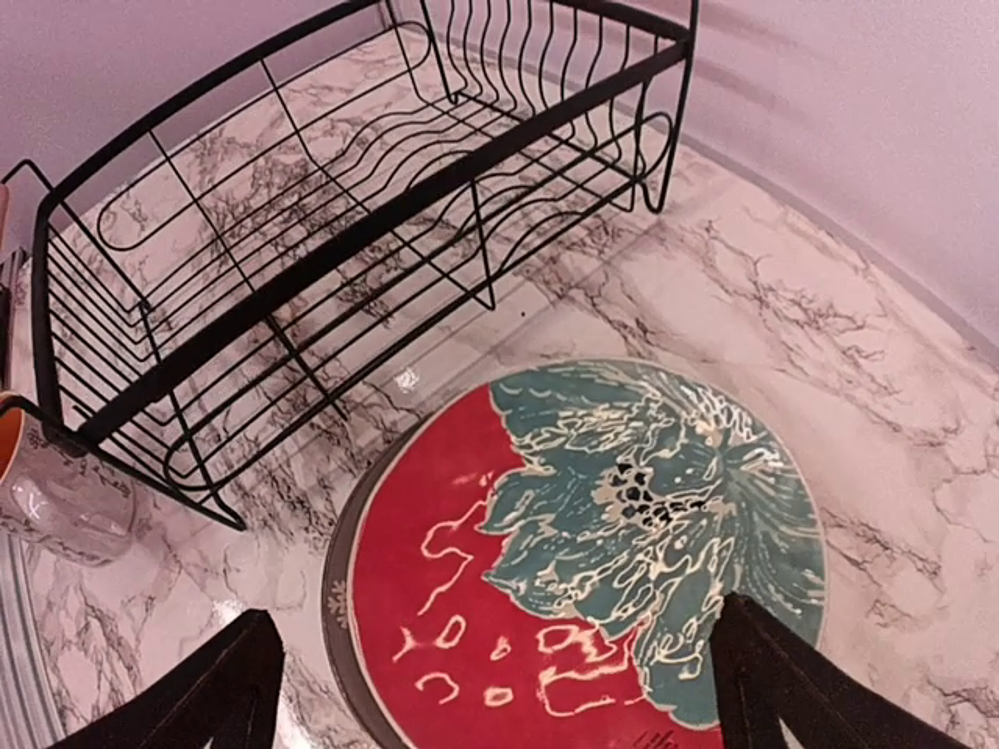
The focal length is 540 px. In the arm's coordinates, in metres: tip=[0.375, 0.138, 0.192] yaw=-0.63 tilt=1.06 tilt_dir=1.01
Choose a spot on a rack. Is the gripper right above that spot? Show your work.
Rack: pixel (519, 141)
Going straight down, the gripper lands at: (536, 668)
Gap right in the image ≈ 0.010 m, ignoring height (the point only appears left of the landing spot because of the viewpoint)
Gap up in the image ≈ 0.215 m
Image right, in the arm's axes = (cos(yaw), sin(yaw)) = (cos(-0.63), sin(-0.63)) = (0.808, -0.589)
Image up, in the arm's axes = (-sin(yaw), cos(yaw)) = (0.589, 0.808)
Move = gap right × image right + gap up × image up = 0.010 × (0.808, -0.589) + 0.215 × (0.589, 0.808) = (0.135, 0.168) m
Target = tip + move = (0.375, 0.138) + (0.135, 0.168) = (0.510, 0.306) m
Length of the move = √(0.135² + 0.168²) = 0.216 m
Lined up (within 0.02 m)? 0.216 ≥ 0.02, so no
